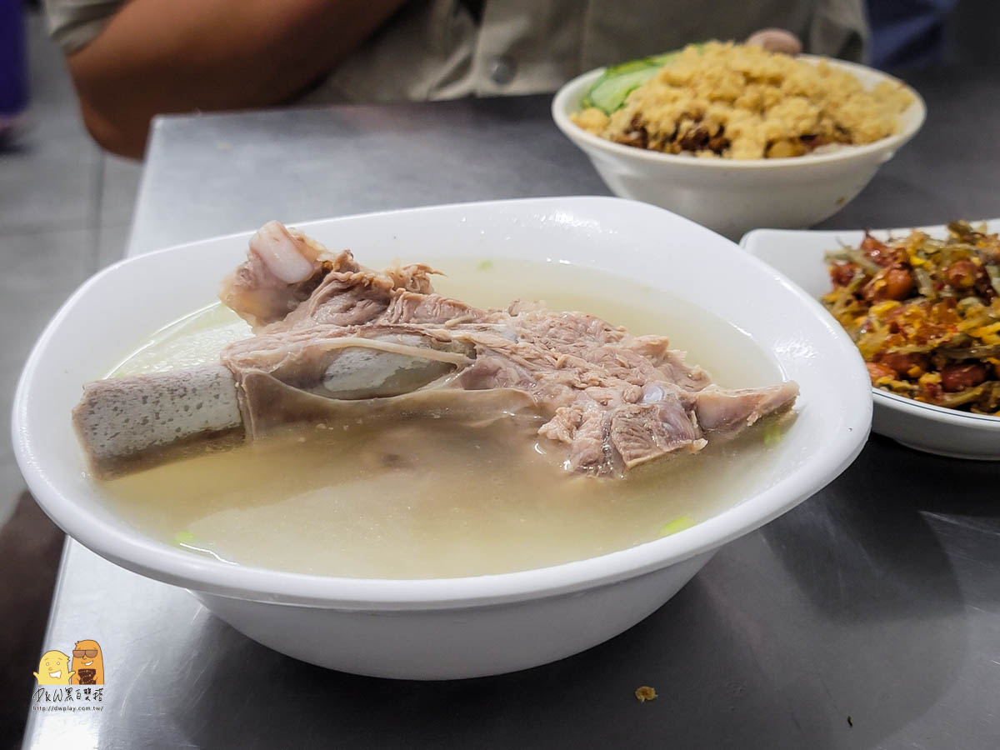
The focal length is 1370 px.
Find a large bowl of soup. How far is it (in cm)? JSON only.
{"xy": [463, 497], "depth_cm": 31.9}
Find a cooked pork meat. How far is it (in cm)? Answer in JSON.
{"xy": [441, 367], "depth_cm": 33.9}
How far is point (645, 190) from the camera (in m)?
0.481
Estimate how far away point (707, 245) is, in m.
0.379
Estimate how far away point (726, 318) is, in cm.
37.0
